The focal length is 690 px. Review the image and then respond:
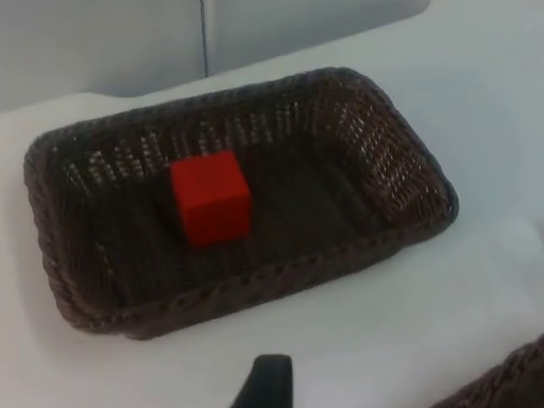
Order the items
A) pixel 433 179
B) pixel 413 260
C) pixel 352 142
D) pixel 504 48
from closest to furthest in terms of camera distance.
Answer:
1. pixel 433 179
2. pixel 413 260
3. pixel 352 142
4. pixel 504 48

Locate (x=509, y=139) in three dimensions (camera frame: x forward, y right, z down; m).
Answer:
(0.647, 0.225, -0.061)

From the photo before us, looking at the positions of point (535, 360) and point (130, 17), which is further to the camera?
point (130, 17)

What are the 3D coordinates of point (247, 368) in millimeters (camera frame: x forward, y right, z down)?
(486, -17, 116)

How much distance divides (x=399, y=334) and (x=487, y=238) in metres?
0.125

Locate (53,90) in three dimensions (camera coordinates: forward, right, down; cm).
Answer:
(65.3, -20.3, -10.6)

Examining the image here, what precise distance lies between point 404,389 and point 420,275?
0.100 metres

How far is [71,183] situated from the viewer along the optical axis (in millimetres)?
541

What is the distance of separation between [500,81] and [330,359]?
371 millimetres

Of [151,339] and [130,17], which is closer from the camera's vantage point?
[151,339]

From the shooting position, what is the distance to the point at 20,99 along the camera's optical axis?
2.111ft

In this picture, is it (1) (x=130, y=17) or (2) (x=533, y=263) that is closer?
(2) (x=533, y=263)

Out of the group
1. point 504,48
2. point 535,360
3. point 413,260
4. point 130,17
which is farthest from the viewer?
point 504,48

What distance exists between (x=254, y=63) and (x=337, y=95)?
0.585 ft

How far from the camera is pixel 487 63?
0.721 metres

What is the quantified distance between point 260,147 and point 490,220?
207 mm

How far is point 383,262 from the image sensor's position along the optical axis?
549mm

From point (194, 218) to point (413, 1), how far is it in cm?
44.1

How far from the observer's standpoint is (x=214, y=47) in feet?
2.315

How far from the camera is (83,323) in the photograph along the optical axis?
42.5 cm

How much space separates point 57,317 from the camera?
50.8cm

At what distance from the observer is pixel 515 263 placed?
21.75 inches

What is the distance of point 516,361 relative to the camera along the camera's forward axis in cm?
42.5
